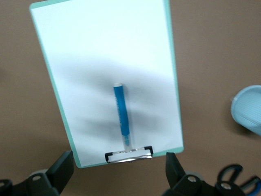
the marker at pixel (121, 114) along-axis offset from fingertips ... 0.125 m
